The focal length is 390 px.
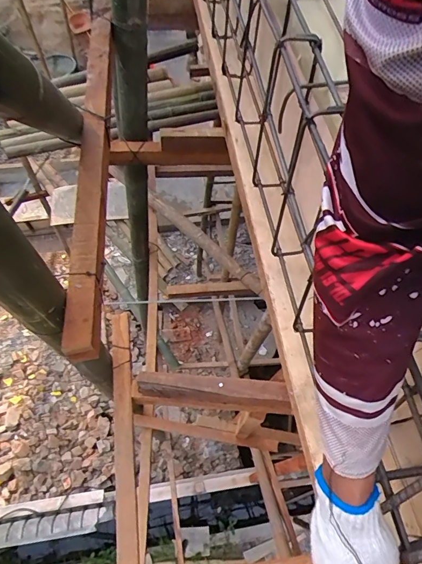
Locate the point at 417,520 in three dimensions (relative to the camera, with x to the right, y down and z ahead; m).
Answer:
(0.299, 0.343, 0.557)

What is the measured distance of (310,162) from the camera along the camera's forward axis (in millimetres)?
769

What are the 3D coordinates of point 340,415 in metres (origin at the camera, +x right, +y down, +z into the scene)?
(0.110, 0.113, 0.326)

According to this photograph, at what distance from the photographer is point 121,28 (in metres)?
0.776

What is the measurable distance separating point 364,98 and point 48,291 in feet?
1.278

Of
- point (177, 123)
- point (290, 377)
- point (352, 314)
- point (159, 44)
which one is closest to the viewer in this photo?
point (352, 314)

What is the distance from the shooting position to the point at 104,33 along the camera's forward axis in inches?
30.94

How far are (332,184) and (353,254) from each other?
0.056 meters

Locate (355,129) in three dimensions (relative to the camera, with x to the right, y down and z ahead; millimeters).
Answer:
(89, -94, 236)

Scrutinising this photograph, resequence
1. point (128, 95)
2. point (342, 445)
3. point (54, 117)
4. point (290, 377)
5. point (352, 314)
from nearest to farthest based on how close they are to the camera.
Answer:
point (352, 314) → point (342, 445) → point (54, 117) → point (290, 377) → point (128, 95)

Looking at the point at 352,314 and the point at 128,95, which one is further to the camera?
the point at 128,95

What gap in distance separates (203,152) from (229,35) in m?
0.323

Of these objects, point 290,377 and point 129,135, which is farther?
point 129,135

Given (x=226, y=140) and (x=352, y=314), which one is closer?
(x=352, y=314)

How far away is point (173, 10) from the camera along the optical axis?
142.6 cm

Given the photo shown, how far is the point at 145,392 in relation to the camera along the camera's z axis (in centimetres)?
78.8

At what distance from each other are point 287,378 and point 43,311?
45.9 cm

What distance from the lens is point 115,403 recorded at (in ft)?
2.589

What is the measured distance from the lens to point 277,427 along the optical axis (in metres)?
1.382

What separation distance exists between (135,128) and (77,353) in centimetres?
82.1

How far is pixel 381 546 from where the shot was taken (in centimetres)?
35.1

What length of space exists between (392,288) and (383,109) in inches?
5.03

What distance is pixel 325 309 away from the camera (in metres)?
0.297
